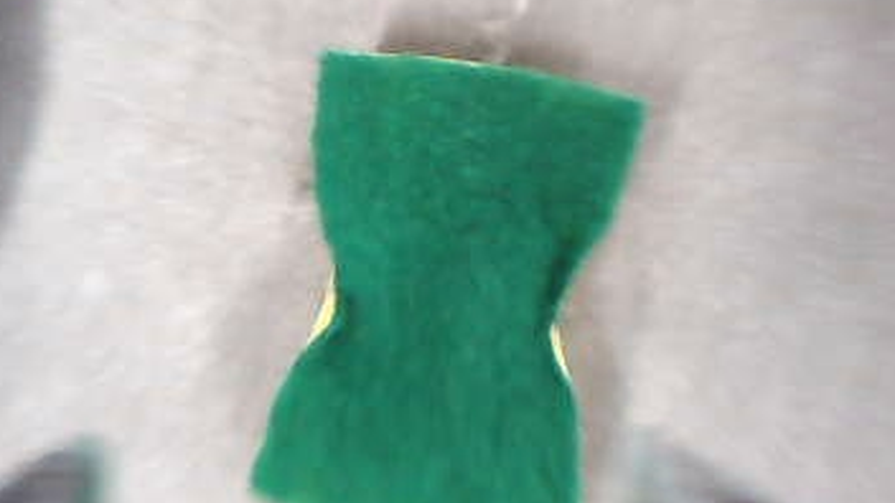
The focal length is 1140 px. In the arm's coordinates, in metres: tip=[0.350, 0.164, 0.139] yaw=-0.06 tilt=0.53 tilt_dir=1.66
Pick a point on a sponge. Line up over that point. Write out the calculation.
Sponge: at (362, 486)
Spot straight below the gripper: (405, 444)
Error right in the picture ≈ -0.009 m
Error up in the picture ≈ -0.009 m
Picture right, in the arm's axes = (cos(yaw), sin(yaw)) = (cos(-0.06), sin(-0.06)) = (0.998, -0.060)
Picture up, in the arm's axes = (-sin(yaw), cos(yaw)) = (0.060, 0.998)
Move = error right × picture right + error up × picture up = -0.009 × (0.998, -0.060) + (-0.009) × (0.060, 0.998) = (-0.010, -0.008) m
Target = tip + move = (0.350, 0.164) + (-0.010, -0.008) = (0.340, 0.156) m
Length of the move = √((-0.010)² + (-0.008)²) = 0.013 m
Lined up already (within 0.02 m)? 0.013 < 0.02, so yes
